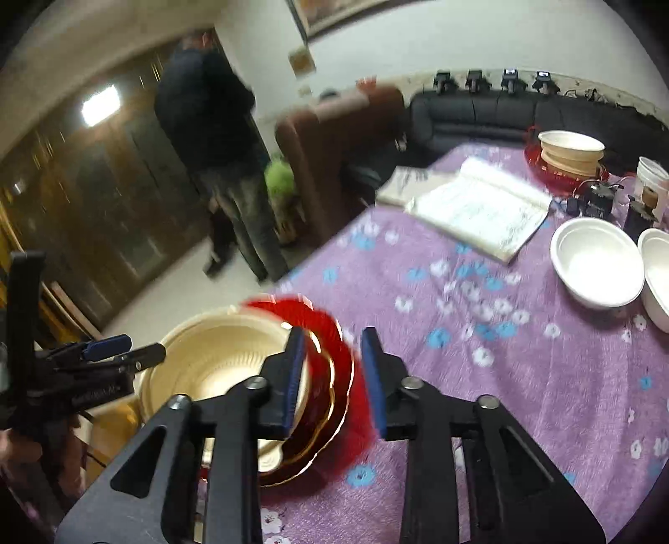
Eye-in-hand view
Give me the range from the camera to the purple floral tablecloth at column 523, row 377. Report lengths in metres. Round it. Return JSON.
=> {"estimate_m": 0.16}
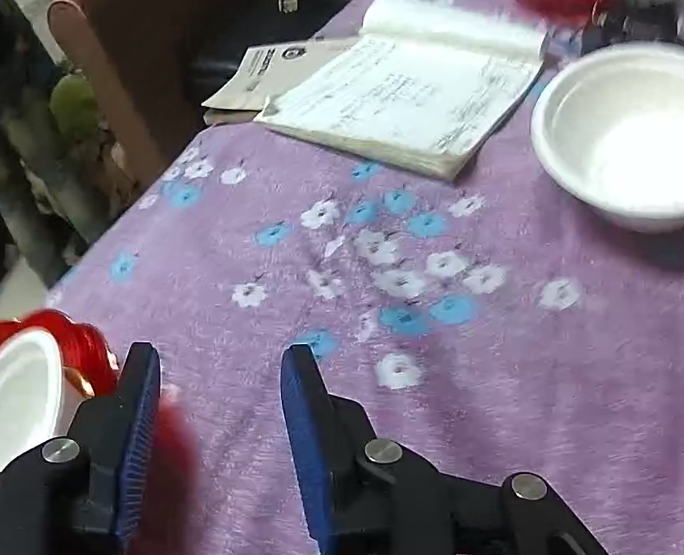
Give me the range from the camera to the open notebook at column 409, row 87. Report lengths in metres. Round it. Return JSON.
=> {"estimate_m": 0.37}
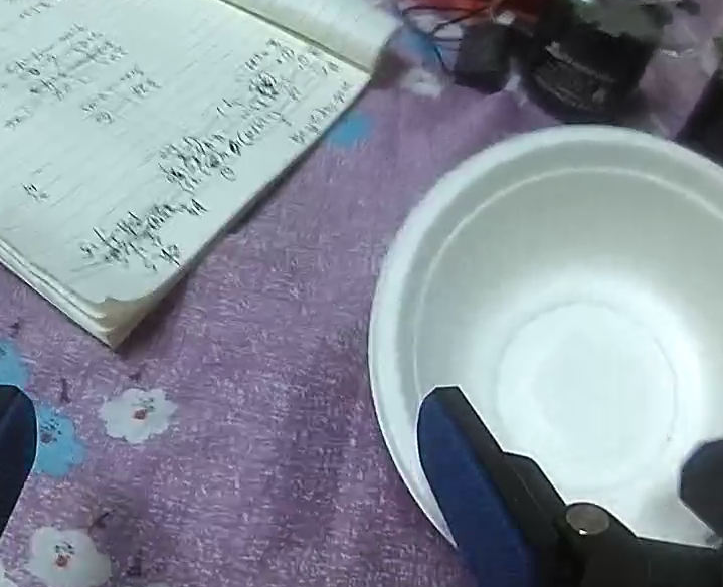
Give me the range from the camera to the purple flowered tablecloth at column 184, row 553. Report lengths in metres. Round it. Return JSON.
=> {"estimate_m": 0.14}
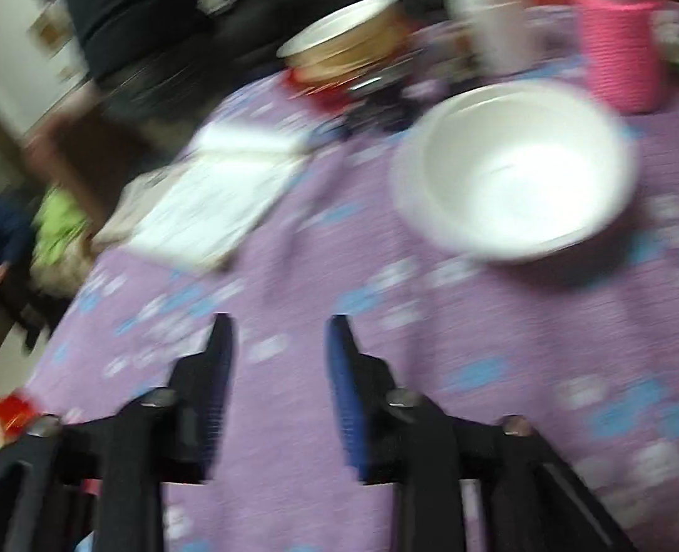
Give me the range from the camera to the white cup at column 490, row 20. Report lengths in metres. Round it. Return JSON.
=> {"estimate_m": 0.31}
